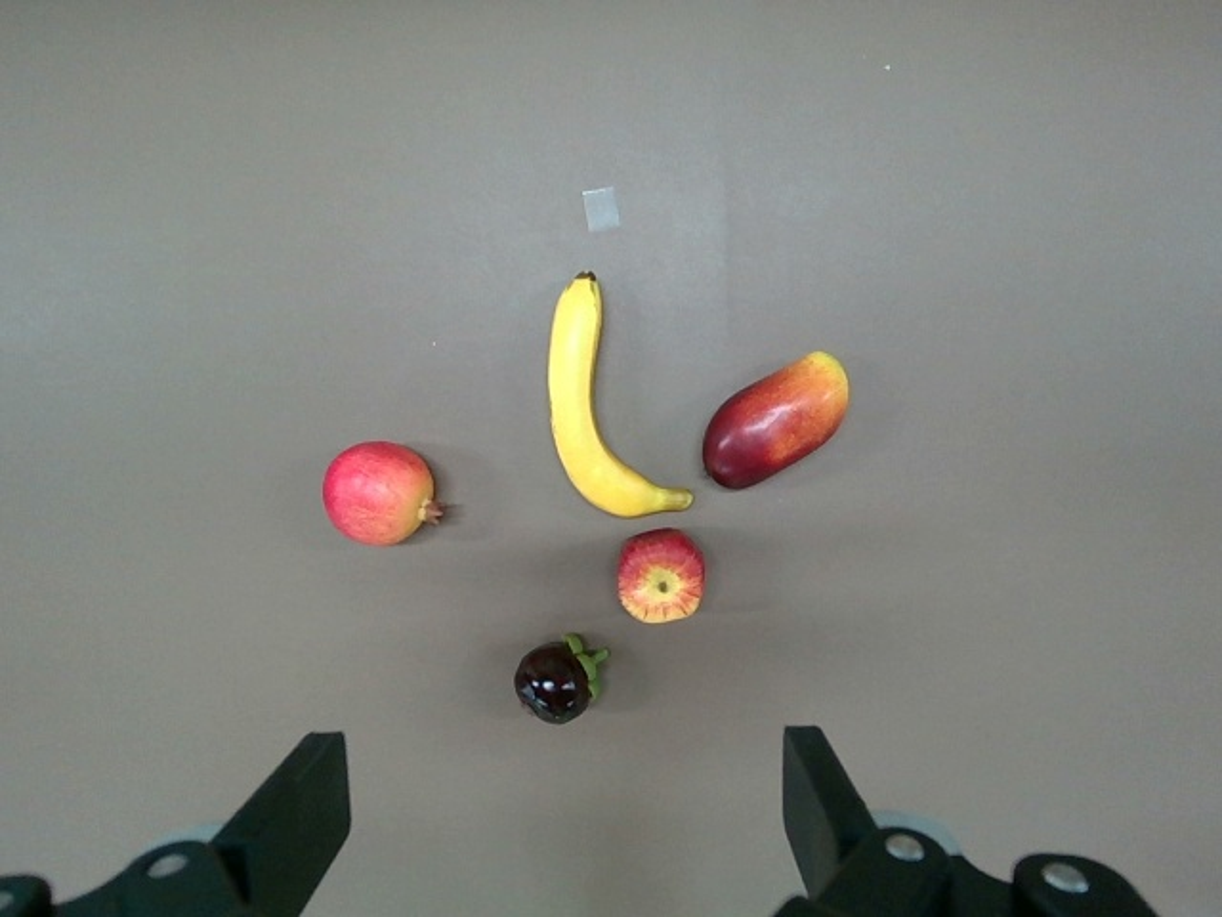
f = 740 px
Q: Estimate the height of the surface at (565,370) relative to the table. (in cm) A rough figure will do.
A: 3 cm
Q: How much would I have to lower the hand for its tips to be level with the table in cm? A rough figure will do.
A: 42 cm
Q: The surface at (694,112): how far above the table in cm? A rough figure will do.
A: 0 cm
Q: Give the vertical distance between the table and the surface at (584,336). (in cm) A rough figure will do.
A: 3 cm
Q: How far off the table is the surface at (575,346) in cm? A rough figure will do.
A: 3 cm
